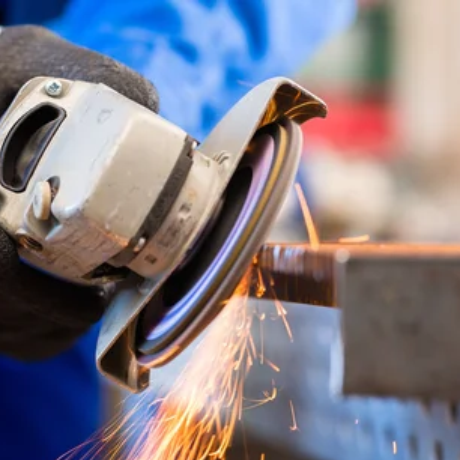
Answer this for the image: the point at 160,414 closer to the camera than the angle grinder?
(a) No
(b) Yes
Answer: a
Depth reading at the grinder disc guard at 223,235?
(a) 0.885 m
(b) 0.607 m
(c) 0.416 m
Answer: b
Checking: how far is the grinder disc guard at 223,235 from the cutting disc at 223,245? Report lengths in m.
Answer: 0.010 m
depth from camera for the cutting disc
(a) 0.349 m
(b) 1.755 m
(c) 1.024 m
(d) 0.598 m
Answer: d
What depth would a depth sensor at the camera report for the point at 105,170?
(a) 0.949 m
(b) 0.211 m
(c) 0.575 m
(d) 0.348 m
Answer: c
